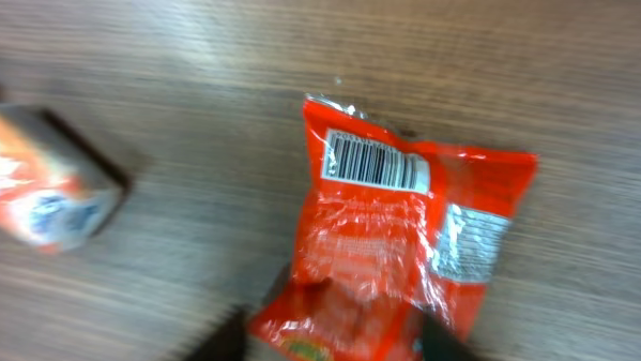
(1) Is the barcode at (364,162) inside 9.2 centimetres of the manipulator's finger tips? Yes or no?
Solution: yes
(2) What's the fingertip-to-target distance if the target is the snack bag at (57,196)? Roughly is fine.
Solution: approximately 16 centimetres
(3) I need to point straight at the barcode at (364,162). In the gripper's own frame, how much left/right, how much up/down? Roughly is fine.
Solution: right 1 centimetre / up 3 centimetres
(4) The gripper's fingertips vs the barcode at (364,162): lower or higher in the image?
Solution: lower
